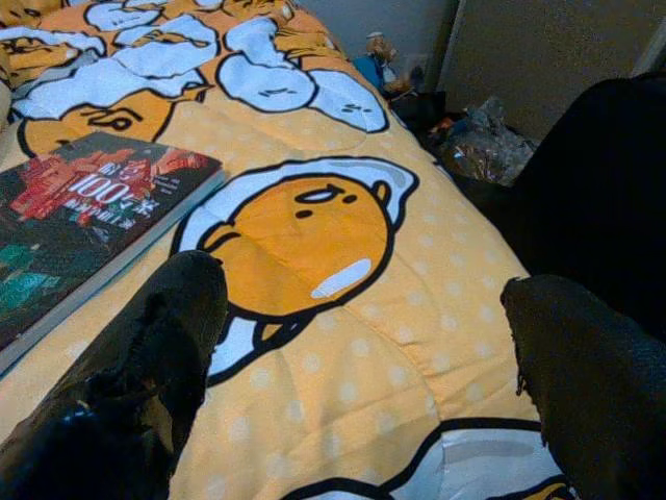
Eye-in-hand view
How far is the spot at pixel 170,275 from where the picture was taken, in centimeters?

Depth: 8.7 cm.

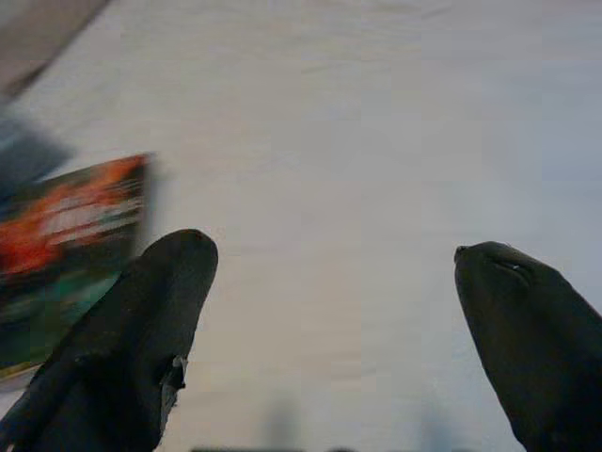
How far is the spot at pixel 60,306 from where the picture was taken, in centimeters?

Depth: 28.2 cm.

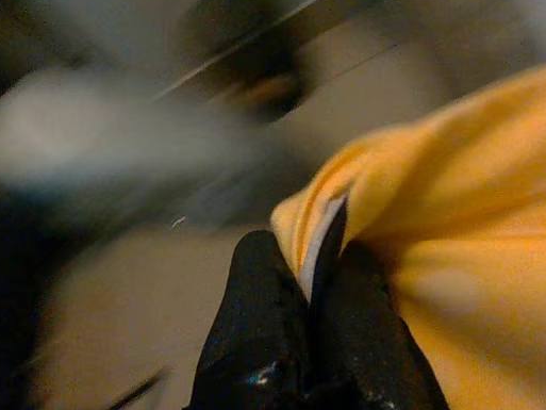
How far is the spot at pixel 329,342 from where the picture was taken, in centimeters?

Depth: 6.2 cm.

